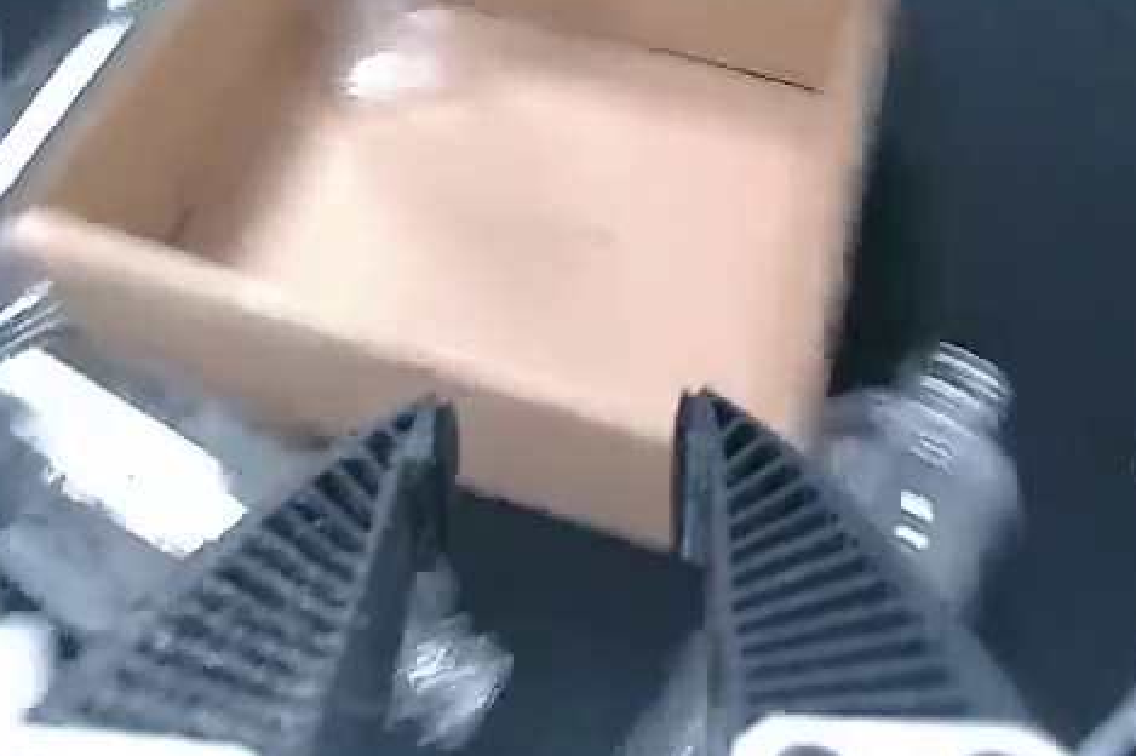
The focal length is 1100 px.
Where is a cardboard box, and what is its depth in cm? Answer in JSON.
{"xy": [560, 241], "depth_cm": 27.4}
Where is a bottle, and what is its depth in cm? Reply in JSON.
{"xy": [916, 449], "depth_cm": 21.3}
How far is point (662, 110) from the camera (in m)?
0.30
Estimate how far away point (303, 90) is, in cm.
29.6
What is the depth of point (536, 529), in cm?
23.4
